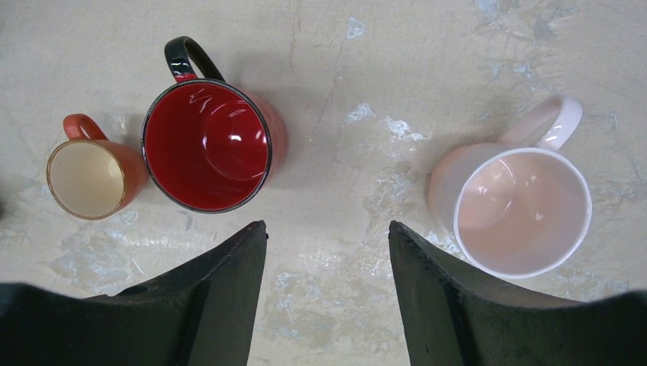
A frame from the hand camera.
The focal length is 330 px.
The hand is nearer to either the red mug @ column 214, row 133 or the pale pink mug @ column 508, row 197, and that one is the red mug.
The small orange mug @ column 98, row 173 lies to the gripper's left.
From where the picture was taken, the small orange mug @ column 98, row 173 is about 26 cm away.
